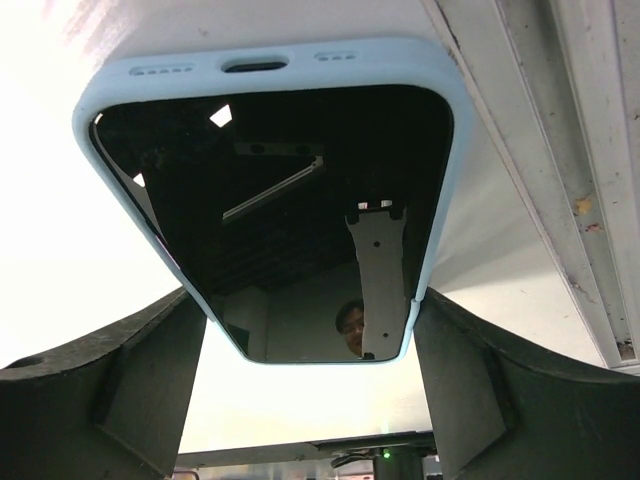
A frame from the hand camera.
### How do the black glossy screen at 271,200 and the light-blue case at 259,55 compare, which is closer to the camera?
the light-blue case

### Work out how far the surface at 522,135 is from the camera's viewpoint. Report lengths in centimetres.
9.0 centimetres

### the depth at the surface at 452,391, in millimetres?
98 millimetres

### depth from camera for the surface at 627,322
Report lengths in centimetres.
18.6 centimetres

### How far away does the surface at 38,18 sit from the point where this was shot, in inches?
2.6 inches

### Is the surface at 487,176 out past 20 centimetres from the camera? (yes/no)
no

